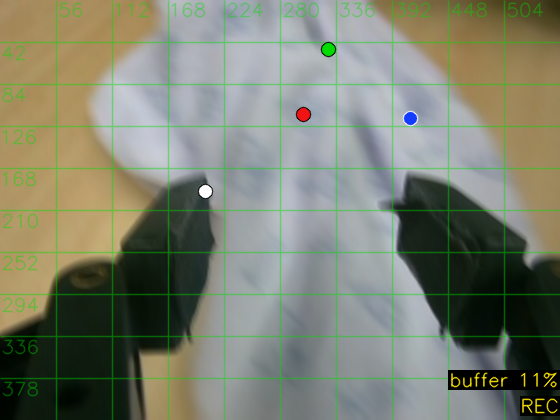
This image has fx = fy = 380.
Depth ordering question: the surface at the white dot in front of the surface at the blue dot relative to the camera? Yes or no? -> yes
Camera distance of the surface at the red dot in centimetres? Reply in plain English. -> 24.6 cm from the camera.
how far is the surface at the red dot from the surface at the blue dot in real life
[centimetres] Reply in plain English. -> Approximately 7.1 cm.
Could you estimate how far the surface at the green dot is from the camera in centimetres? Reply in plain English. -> 28.1 cm.
